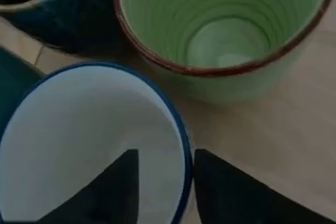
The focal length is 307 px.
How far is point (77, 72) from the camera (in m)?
0.123
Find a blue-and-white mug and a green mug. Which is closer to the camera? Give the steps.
Blue-and-white mug: at (87, 142), depth ≈ 14.7 cm
Green mug: at (222, 9), depth ≈ 20.3 cm
Depths: 14.7 < 20.3
Closer: blue-and-white mug
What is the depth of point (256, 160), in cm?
19.4
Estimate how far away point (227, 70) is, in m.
0.112
